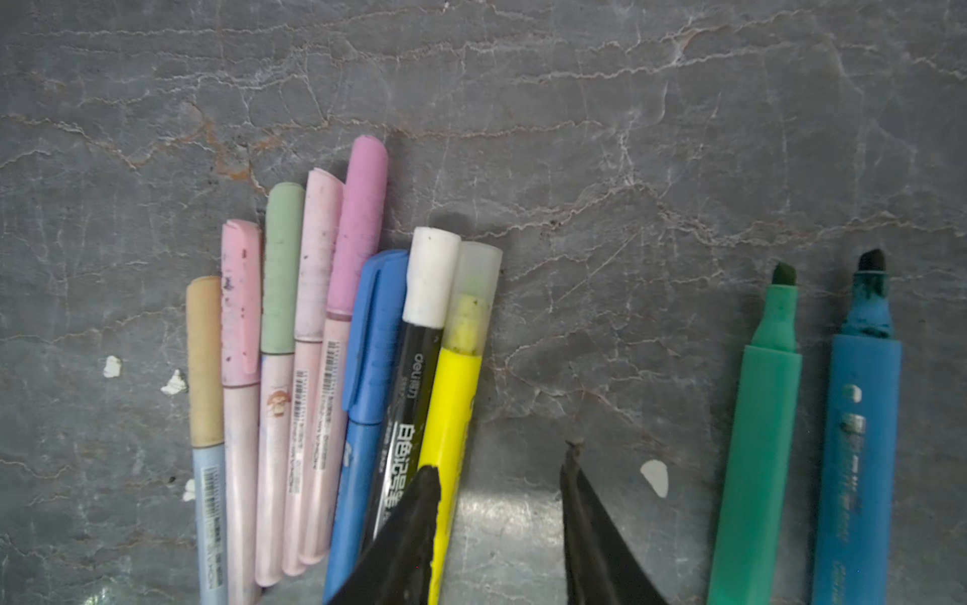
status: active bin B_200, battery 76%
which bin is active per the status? The active bin is B_200.
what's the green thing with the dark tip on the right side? It's an uncapped green marker.
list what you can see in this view A row of capped pens and markers, two uncapped markers, and two dark gripper fingers over a grey veined surface.
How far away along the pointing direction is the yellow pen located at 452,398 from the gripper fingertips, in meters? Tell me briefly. About 0.026 m.
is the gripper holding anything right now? No, the fingers are open with nothing between them.
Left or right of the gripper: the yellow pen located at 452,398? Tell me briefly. The answer is left.
